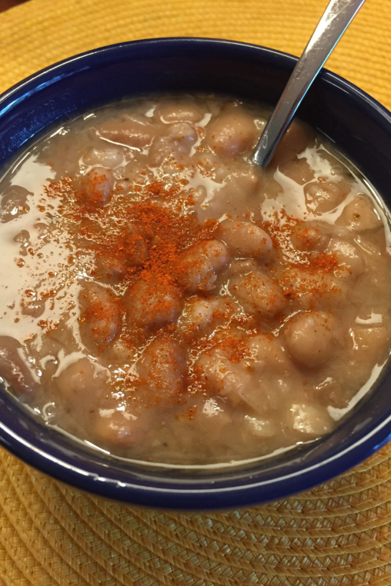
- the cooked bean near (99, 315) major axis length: 1.6 cm
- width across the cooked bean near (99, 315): 1.0 cm
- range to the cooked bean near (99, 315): 18.5 cm
